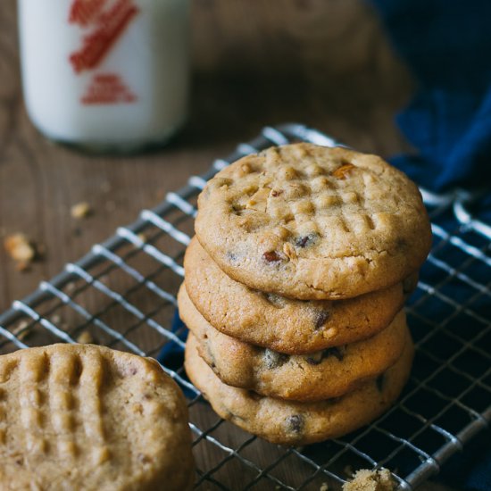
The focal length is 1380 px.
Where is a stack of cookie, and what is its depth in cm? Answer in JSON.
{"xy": [302, 291], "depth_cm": 41.3}
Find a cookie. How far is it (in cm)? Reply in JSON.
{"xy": [314, 221], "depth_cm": 42.5}
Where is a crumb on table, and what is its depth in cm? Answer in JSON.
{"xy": [20, 250], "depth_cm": 54.1}
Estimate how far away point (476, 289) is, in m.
0.507
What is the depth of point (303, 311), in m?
0.420
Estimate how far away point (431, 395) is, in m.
0.467
